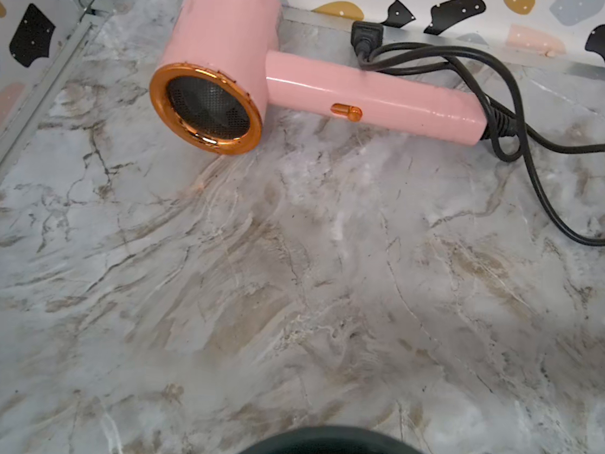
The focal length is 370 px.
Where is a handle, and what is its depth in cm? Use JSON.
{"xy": [316, 87], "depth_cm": 25.8}
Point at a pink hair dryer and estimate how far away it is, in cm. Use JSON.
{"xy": [226, 73], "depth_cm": 22.4}
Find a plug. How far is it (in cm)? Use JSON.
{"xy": [367, 39], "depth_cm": 30.1}
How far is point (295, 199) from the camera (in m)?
0.27
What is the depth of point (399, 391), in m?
0.22
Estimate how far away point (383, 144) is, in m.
0.29
